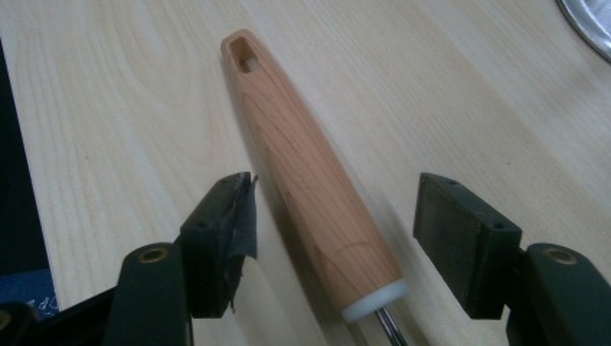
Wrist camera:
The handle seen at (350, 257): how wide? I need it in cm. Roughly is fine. 2 cm.
